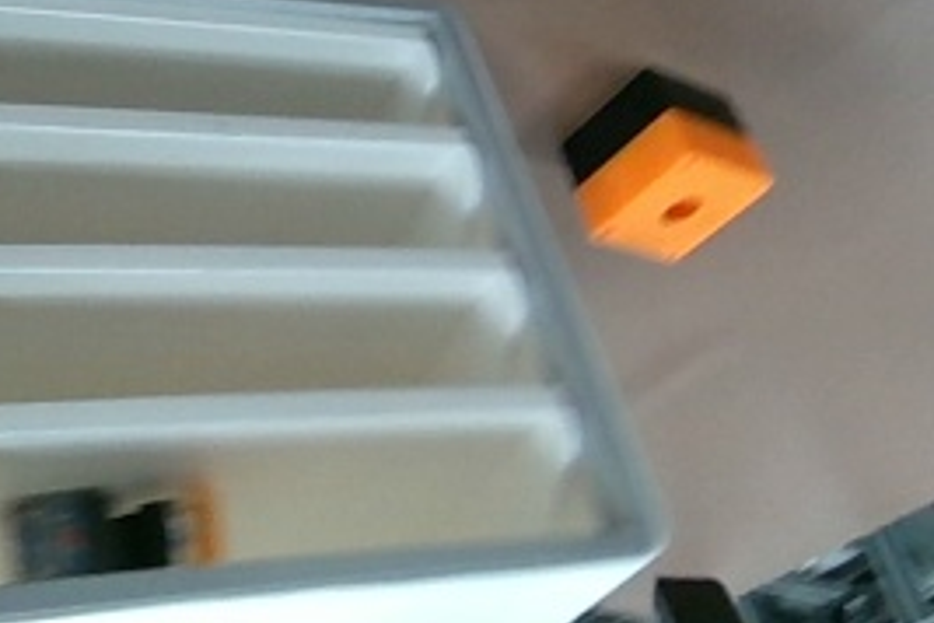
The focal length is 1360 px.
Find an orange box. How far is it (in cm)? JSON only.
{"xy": [662, 159], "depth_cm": 71.8}
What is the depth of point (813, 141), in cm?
83.5
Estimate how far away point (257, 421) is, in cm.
48.5
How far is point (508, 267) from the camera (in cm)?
57.9
